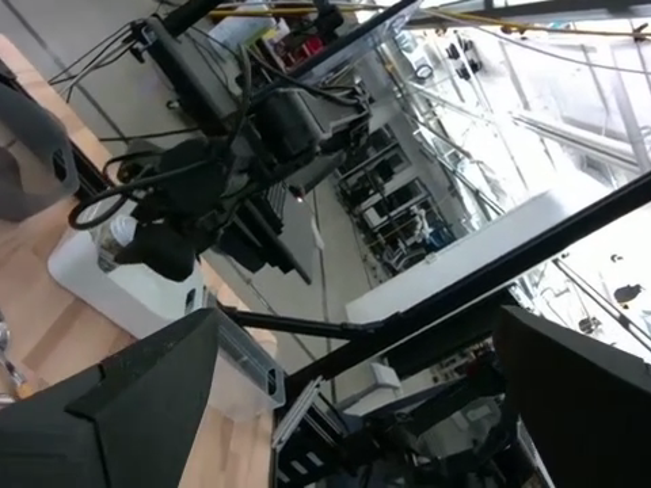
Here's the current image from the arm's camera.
Query: How far off is the spot at (124, 418) from whoever took this picture (metres)? Format: JSON
Result: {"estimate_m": 0.06}
Query: What is the distance between the camera and the spot at (342, 297) (metres)? Format: JSON
Result: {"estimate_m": 4.24}
Query: Tell me the distance from the camera to the spot at (628, 302). In metres, please. Format: JSON
Result: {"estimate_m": 3.95}
Query: If you stretched a string from the spot at (342, 297) straight to the spot at (628, 302), how long would it be (metres)? Format: JSON
Result: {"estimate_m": 2.58}
Query: How much farther than the spot at (619, 247) is the spot at (484, 189) from the camera (metres)? Format: JSON
Result: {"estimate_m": 0.88}
Query: Checking: how far is the spot at (524, 52) from my camera right now (metres)? Format: JSON
Result: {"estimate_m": 4.13}
Query: Find out if the spot at (640, 98) is farther than 2.3 meters from the camera
Format: JSON
Result: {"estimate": true}
Query: What distance separates the spot at (640, 98) from the spot at (484, 189) (metres)? Format: JSON
Result: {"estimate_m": 1.93}
